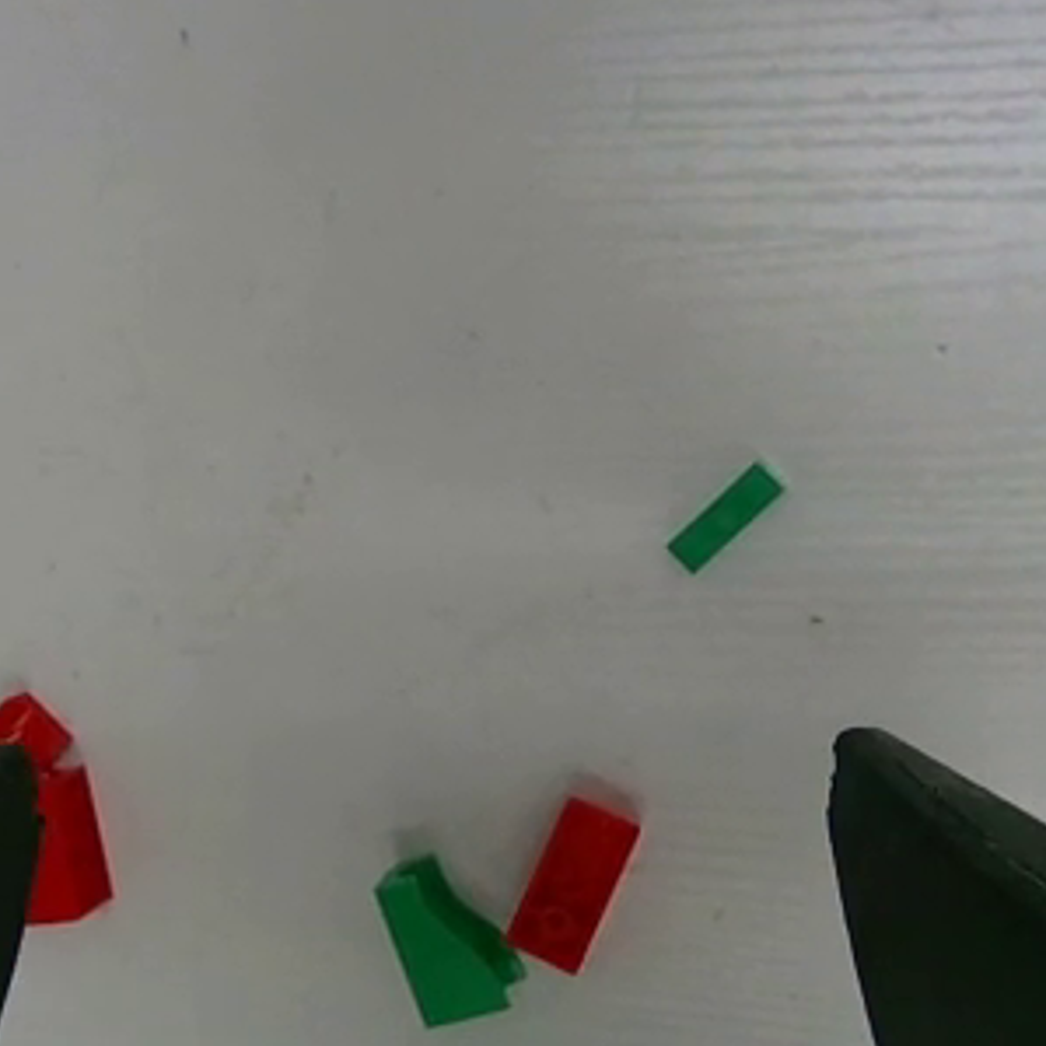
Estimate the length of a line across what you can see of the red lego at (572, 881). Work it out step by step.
Actual span ≈ 3.6 cm
Edges: (536, 961), (612, 796)
Apparent span = √((612 − 536)² + (961 − 796)²) = 182 px
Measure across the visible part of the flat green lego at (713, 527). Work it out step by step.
Actual span ≈ 2.5 cm
Edges: (676, 561), (775, 472)
Apparent span = √((775 − 676)² + (561 − 472)²) = 133 px
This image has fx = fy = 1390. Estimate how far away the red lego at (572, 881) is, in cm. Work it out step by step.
Depth = focal length × actual span ÷ apparent span = 1390 × 3.6 ÷ 182 = 27.5 cm
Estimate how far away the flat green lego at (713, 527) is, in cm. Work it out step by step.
Depth = focal length × actual span ÷ apparent span = 1390 × 2.5 ÷ 133 = 26.1 cm
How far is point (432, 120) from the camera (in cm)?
27.1
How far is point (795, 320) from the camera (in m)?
0.259
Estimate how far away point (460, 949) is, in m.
0.279
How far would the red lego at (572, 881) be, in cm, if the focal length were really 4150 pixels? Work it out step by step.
Depth = focal length × actual span ÷ apparent span = 4150 × 3.6 ÷ 182 = 82.1 cm
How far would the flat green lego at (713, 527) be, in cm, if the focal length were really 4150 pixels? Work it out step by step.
Depth = focal length × actual span ÷ apparent span = 4150 × 2.5 ÷ 133 = 78.0 cm
